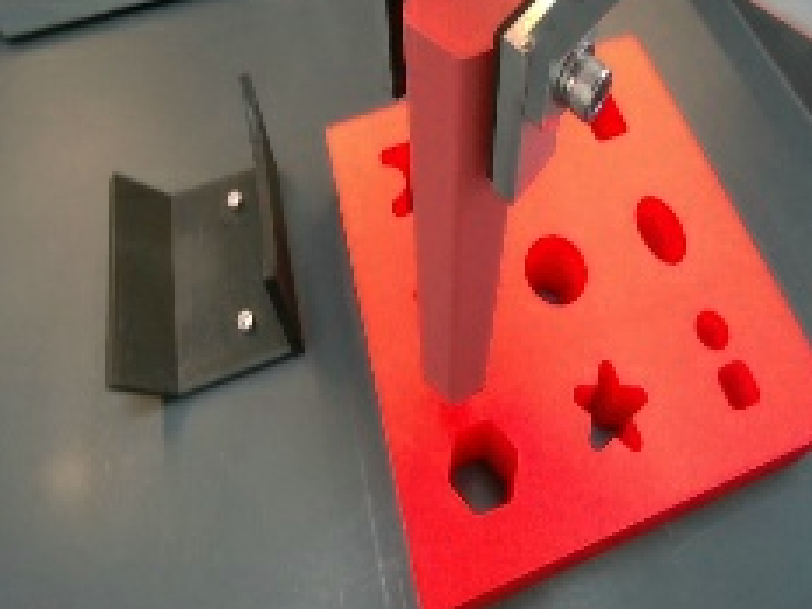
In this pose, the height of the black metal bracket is 0.067 m.
